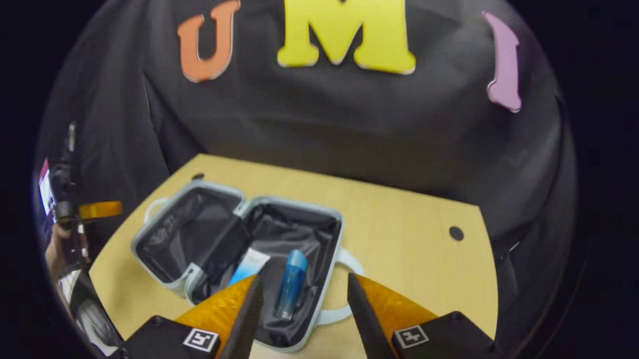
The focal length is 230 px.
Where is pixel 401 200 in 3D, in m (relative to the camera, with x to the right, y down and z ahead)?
(0.237, 0.064, 0.641)

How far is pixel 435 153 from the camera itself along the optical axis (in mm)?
635

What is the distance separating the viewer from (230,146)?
721mm

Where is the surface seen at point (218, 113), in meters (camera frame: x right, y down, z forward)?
(-0.300, -0.239, 0.646)

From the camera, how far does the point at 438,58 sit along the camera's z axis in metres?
0.465

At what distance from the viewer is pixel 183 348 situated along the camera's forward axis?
0.052 m

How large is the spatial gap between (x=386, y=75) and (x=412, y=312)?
60.3 centimetres

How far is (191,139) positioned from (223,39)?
38.1 centimetres

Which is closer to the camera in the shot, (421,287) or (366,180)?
(421,287)

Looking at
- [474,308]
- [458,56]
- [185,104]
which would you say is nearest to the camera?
[474,308]

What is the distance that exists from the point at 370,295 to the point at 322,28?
0.633 metres

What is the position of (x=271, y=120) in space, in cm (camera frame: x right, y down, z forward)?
(-14.2, -20.8, 68.8)

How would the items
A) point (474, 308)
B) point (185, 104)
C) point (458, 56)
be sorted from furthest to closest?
point (185, 104) > point (458, 56) > point (474, 308)

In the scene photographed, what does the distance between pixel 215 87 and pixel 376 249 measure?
659mm

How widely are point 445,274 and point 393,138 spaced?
429mm

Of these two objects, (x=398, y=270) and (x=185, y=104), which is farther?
(x=185, y=104)

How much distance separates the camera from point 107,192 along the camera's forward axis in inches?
25.84

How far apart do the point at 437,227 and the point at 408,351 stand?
568 mm

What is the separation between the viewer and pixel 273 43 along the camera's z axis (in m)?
0.545

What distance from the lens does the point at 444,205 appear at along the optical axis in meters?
0.626

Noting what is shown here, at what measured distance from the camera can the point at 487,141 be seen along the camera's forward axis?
1.799ft

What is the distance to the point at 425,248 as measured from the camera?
1.622 ft
